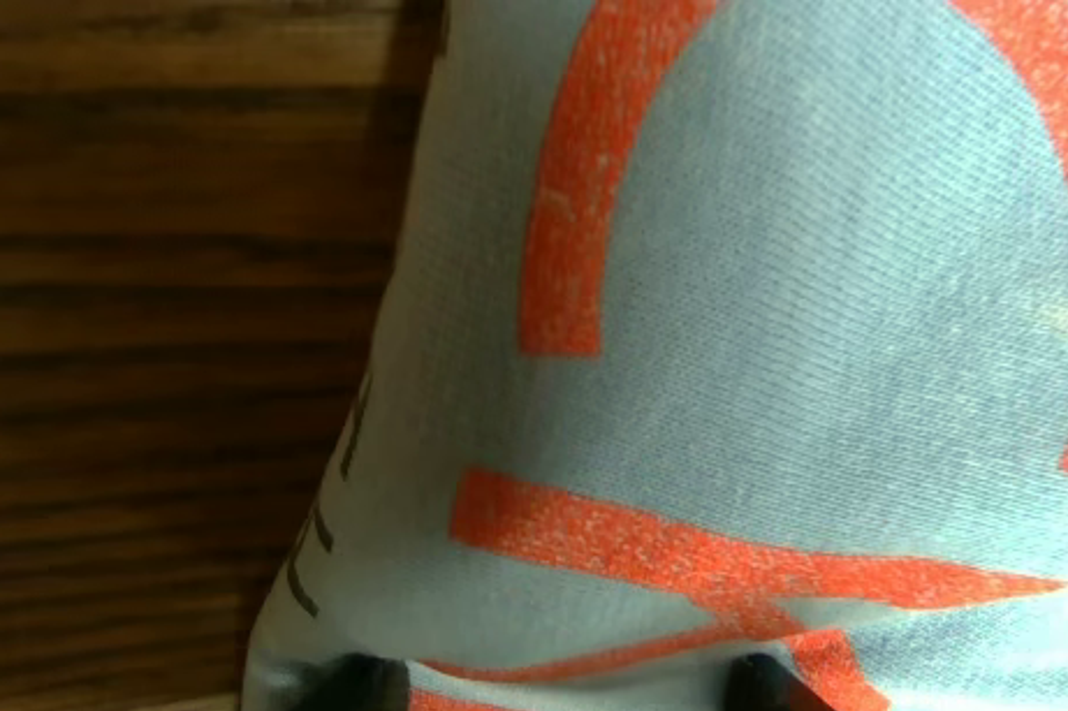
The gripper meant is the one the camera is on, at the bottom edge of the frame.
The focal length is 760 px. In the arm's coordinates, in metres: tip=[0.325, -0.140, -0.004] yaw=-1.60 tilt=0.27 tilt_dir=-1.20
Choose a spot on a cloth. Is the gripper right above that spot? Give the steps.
Cloth: at (832, 397)
Going straight down, the gripper lands at: (562, 685)
Error right in the picture ≈ 0.025 m
Error up in the picture ≈ 0.041 m
Picture right, in the arm's axes = (cos(yaw), sin(yaw)) = (cos(-1.60), sin(-1.60)) = (-0.029, -1.000)
Picture up, in the arm's axes = (-sin(yaw), cos(yaw)) = (1.000, -0.029)
Move = error right × picture right + error up × picture up = 0.025 × (-0.029, -1.000) + 0.041 × (1.000, -0.029) = (0.040, -0.026) m
Target = tip + move = (0.325, -0.140) + (0.040, -0.026) = (0.365, -0.166) m
Distance to move = √(0.040² + (-0.026)²) = 0.048 m
Lined up (within 0.02 m)? 0.048 ≥ 0.02, so no
